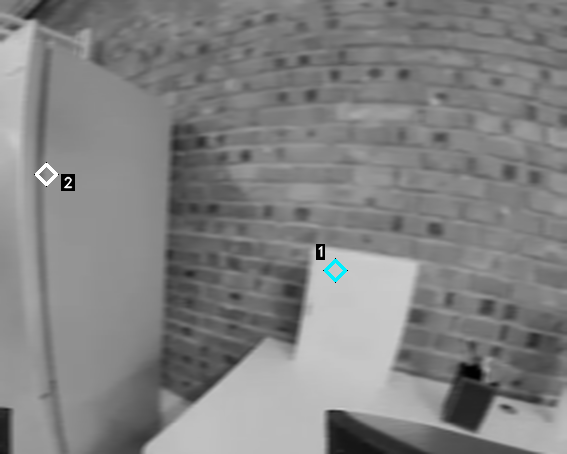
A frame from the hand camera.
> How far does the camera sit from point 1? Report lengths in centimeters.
68.5 centimeters
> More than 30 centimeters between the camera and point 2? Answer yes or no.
yes
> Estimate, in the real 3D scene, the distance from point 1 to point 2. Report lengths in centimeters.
67.0 centimeters
